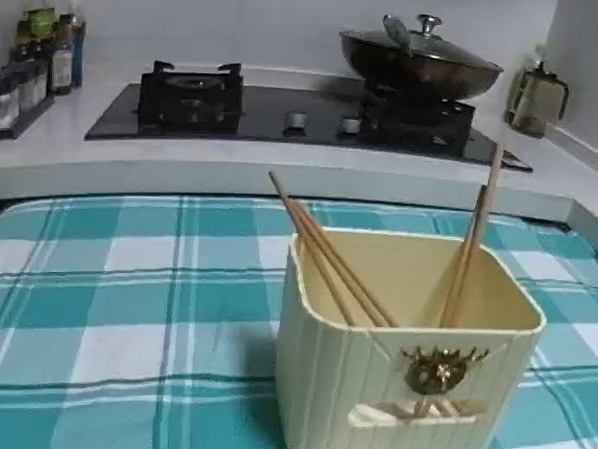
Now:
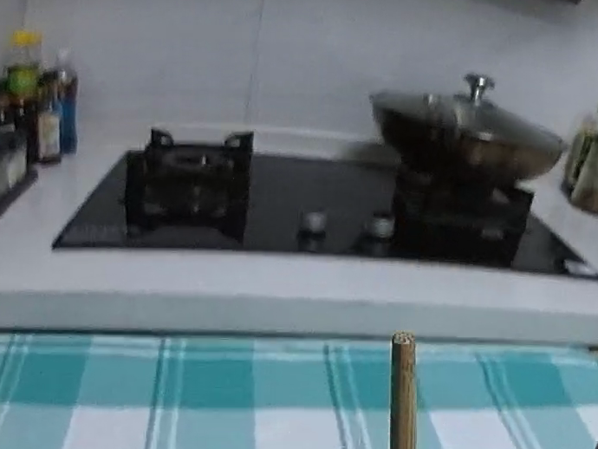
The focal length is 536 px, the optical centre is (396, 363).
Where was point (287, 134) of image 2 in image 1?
[269, 71]
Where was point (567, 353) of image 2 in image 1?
[503, 218]
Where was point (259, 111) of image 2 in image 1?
[245, 50]
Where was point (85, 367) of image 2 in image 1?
[120, 214]
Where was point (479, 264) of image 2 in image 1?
[431, 154]
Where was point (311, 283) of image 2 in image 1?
[298, 158]
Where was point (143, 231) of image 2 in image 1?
[158, 127]
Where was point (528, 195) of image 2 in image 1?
[470, 108]
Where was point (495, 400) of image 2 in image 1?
hidden
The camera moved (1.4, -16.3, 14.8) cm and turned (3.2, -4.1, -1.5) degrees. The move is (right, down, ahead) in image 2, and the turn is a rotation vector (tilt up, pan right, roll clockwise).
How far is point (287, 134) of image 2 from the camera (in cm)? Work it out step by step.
In image 1: (269, 71)
Lens distortion: too large to triangulate
Estimated depth: about 97.9 cm
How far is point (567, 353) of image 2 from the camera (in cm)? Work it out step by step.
In image 1: (503, 218)
Lens distortion: too large to triangulate
Estimated depth: about 66.0 cm
